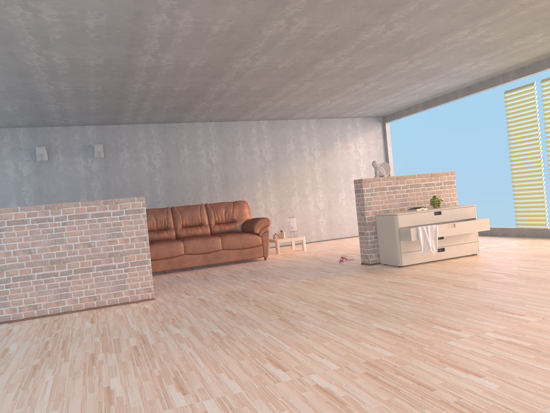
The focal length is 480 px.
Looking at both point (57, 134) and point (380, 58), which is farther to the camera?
point (57, 134)

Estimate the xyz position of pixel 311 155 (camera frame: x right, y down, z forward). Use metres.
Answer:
(0.73, -1.03, 9.57)

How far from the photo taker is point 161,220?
294 inches

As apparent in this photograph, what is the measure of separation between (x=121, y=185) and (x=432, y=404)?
285 inches

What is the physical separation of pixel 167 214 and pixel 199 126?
2055mm

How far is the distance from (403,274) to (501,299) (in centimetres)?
147

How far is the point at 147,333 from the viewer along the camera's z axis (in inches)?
139

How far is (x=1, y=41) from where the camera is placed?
4.10 m

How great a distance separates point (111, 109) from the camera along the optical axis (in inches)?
279

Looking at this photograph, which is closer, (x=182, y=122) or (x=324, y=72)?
(x=324, y=72)

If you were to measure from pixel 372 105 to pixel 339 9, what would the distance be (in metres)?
4.82

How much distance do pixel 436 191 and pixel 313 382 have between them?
14.6ft

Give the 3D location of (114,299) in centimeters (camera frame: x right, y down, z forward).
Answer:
(-159, 92, 472)

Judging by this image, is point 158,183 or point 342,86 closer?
point 342,86

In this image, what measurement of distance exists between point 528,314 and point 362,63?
3.76 meters

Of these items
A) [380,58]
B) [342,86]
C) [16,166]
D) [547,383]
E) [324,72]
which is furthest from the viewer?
[16,166]

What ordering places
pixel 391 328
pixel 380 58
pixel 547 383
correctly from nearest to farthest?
pixel 547 383
pixel 391 328
pixel 380 58

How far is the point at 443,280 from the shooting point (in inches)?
175

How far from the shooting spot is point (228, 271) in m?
6.43

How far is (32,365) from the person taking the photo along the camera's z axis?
2.98m

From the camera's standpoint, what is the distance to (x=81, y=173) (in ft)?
26.4

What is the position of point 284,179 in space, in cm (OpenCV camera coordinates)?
(18, -52, 935)

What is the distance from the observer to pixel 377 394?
2067 mm
